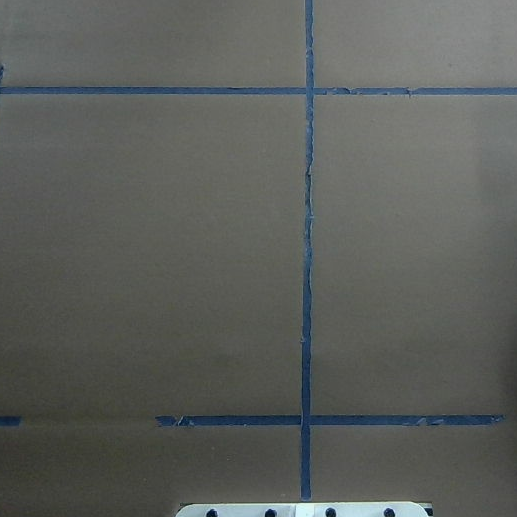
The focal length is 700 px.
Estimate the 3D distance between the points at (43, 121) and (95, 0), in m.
0.18
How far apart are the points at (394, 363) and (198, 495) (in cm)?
24.9
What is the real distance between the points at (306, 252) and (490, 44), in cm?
37.3
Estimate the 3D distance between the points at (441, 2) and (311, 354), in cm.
49.5
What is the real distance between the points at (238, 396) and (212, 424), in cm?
4.0
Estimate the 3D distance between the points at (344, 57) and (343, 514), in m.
0.54
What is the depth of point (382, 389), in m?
0.77
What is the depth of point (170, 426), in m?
0.76
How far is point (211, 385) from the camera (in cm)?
76.7
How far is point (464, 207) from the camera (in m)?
0.85
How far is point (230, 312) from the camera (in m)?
0.80
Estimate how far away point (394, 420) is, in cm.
75.9
